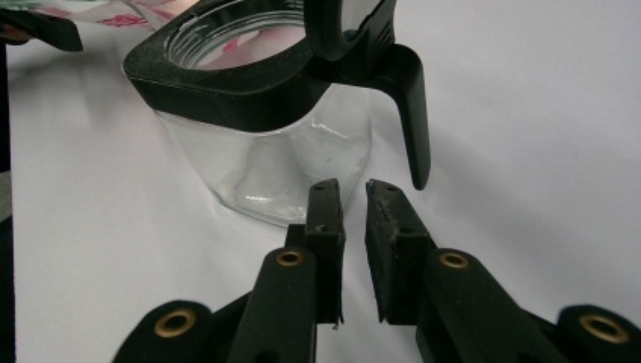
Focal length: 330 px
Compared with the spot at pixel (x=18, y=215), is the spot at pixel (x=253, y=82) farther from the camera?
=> No.
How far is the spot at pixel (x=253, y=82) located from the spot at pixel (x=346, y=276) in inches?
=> ~3.5 in.
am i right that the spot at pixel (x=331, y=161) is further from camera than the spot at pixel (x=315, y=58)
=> Yes.
